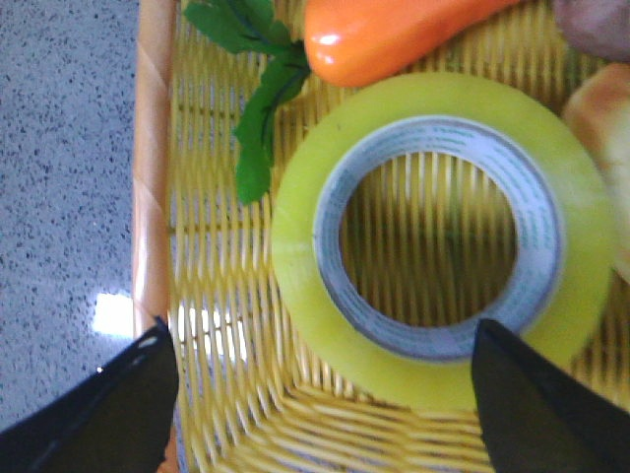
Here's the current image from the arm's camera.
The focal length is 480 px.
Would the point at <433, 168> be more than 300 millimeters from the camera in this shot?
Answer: no
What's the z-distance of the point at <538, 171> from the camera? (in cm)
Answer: 16.2 centimeters
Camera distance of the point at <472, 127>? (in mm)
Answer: 166 millimeters
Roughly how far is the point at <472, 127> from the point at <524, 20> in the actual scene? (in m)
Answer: 0.082 meters
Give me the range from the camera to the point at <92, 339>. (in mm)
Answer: 248 millimeters
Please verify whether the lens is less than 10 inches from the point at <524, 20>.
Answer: yes
